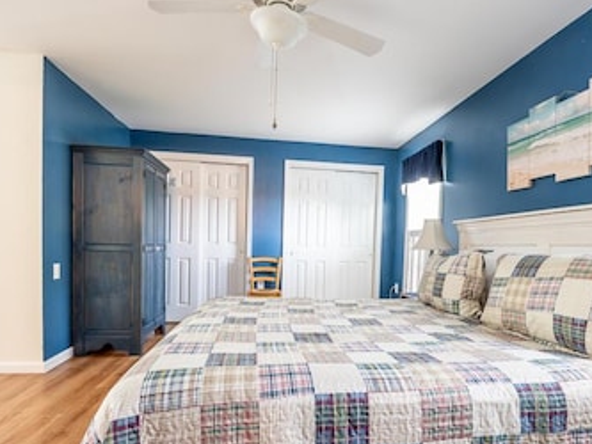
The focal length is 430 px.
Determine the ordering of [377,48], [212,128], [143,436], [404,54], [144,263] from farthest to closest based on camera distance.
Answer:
1. [212,128]
2. [144,263]
3. [404,54]
4. [377,48]
5. [143,436]

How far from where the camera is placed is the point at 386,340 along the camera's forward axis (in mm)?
1770

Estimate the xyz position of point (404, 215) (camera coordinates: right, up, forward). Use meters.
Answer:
(1.37, 0.04, 5.29)

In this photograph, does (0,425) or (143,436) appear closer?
(143,436)

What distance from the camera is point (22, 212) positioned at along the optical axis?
11.3ft

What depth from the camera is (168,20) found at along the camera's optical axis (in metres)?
2.78

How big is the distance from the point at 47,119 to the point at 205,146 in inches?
84.4

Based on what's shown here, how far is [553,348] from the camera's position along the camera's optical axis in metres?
1.59

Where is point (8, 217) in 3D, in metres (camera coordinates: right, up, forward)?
(-2.14, 0.00, 3.44)

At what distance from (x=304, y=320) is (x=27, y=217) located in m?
2.49

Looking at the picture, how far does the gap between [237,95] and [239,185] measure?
1.74 metres

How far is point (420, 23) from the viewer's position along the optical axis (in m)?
2.62

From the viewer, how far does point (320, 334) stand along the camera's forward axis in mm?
1848

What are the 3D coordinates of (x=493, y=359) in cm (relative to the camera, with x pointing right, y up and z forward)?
(69, -48, 141)

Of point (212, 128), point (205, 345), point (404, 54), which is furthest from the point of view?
point (212, 128)

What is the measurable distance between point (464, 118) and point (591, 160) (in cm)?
163

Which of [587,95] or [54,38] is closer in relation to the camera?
[587,95]

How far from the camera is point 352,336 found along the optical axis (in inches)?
72.2

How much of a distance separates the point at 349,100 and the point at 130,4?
6.39ft

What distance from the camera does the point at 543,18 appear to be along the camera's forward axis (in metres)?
2.48

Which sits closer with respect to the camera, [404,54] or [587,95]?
[587,95]

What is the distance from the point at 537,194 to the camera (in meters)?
2.68

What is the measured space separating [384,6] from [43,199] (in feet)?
9.19
